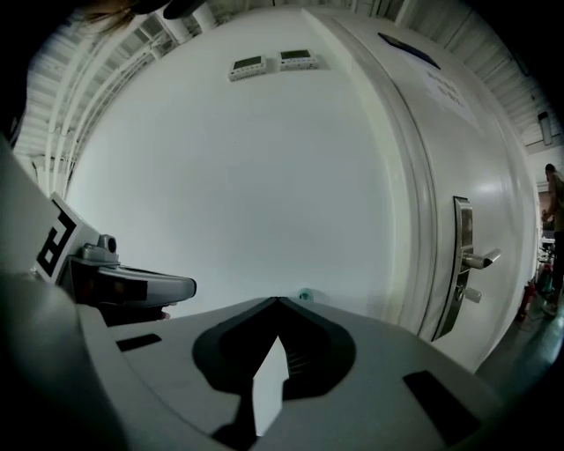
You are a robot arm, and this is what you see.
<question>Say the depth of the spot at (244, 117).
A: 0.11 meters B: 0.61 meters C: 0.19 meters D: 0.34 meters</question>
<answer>C</answer>
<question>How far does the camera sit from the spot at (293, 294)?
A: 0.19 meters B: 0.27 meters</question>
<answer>A</answer>
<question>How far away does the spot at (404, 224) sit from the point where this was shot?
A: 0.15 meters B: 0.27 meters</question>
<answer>A</answer>
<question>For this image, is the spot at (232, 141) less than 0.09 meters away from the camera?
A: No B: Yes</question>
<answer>A</answer>
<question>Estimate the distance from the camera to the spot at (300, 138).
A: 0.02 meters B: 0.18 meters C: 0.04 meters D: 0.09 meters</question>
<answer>B</answer>
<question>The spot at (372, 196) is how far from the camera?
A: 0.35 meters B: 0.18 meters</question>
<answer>B</answer>
